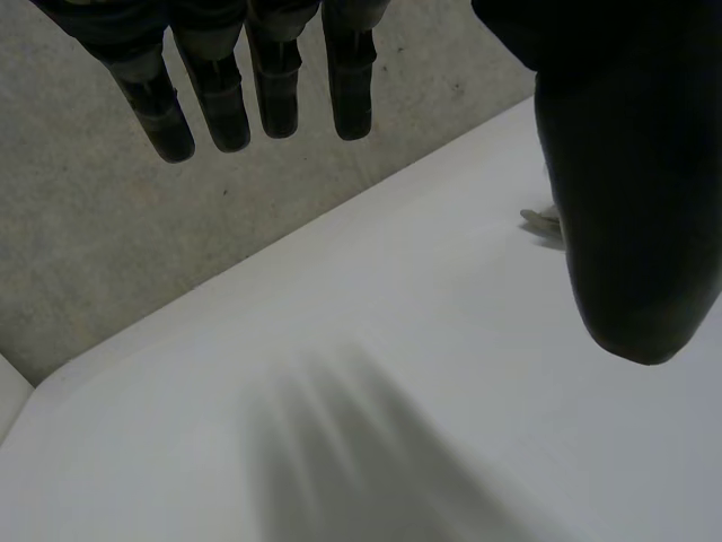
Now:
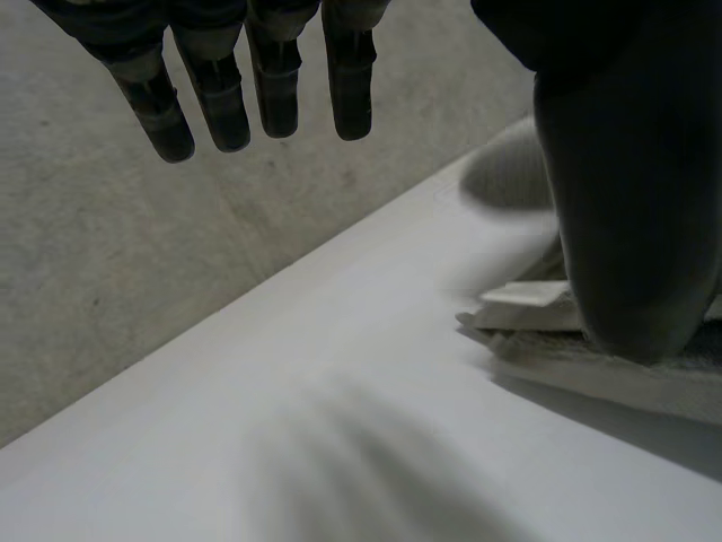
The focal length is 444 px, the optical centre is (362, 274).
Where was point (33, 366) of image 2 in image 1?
[172, 245]
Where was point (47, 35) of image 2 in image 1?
out of view
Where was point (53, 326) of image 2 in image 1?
[189, 211]
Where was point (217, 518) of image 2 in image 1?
[388, 343]
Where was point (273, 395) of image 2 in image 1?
[415, 263]
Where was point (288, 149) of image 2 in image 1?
[401, 54]
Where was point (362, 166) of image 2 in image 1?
[471, 77]
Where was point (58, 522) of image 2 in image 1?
[231, 352]
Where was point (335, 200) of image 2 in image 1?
[442, 111]
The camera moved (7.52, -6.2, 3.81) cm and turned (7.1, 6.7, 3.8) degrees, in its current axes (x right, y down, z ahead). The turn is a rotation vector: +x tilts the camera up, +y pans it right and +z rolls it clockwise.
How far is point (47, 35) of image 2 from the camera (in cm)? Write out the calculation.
In image 1: out of view, so can't triangulate
Estimated depth ~ 53.3 cm
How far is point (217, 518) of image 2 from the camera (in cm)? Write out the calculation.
In image 1: (388, 343)
Lens distortion: small
Without the rotation = (388, 343) rotated by (-7.1, -6.7, -3.8) degrees = (342, 401)
Shift in x = 342 - 217 = 125 px
Pixels from centre = 342 - 362 = -20 px
Depth = (focal length * move right - pixels from centre * move ahead) / shift = (444 * 7.52 - (-20) * 3.81) / 125 = (3338.88 - (-76.2)) / 125 = 3415.08 / 125 = 27.3 cm
